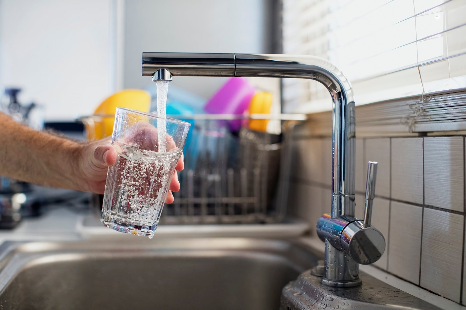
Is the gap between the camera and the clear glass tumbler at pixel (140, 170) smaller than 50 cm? No.
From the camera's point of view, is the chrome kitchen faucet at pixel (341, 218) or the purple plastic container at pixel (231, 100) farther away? Probably the purple plastic container.
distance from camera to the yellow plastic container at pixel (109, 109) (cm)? 92.2 cm.
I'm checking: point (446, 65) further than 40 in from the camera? No.
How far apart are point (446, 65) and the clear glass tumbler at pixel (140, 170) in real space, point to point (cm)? Roughly 36.0 cm in a straight line.
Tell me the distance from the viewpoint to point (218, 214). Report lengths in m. Approximately 0.964 m.
